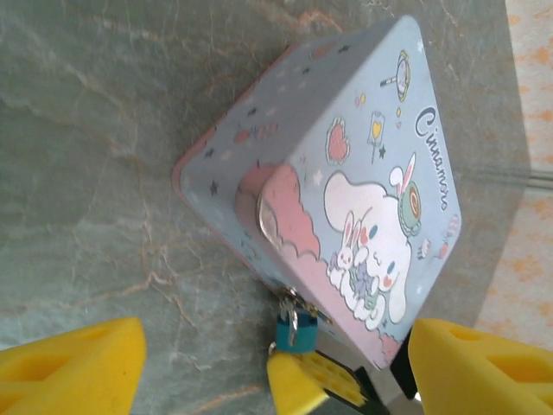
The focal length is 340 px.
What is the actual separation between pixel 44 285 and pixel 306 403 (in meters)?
0.154

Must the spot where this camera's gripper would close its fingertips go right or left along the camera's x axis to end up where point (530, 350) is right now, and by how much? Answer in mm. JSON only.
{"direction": "right", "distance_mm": 53}

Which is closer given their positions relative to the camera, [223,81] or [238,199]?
[238,199]

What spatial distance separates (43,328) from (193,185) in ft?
0.301

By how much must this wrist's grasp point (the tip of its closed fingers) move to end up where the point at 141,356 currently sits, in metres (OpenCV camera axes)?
(-0.038, 0.007, 0.000)

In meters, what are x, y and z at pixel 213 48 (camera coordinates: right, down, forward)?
(-0.030, -0.083, 0.176)

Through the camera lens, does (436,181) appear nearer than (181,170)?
No

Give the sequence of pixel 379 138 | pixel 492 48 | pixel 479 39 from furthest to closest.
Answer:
1. pixel 492 48
2. pixel 479 39
3. pixel 379 138

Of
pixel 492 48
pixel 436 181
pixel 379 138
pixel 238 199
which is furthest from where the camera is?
pixel 492 48

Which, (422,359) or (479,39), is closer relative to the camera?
(422,359)

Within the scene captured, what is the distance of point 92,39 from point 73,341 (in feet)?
0.400

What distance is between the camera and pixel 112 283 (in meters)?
0.166

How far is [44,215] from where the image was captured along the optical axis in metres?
0.141

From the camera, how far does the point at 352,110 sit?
0.143 meters

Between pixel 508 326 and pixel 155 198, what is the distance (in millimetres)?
771

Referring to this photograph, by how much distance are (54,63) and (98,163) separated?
0.042m

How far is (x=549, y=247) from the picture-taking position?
69.1cm

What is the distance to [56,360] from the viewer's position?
7.1 centimetres

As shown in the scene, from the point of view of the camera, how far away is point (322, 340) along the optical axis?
294 mm

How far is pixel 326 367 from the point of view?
23.0 centimetres

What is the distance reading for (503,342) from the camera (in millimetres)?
75

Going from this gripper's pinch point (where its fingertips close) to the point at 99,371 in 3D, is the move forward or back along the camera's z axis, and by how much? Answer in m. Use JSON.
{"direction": "back", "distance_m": 0.022}

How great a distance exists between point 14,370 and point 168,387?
0.152 meters

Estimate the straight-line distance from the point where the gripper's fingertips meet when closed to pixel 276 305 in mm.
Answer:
159

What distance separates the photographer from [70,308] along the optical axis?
0.155m

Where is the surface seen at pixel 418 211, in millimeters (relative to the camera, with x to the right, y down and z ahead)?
(88, 2, 203)

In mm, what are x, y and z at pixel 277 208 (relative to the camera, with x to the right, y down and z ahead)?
(2, 0, 128)
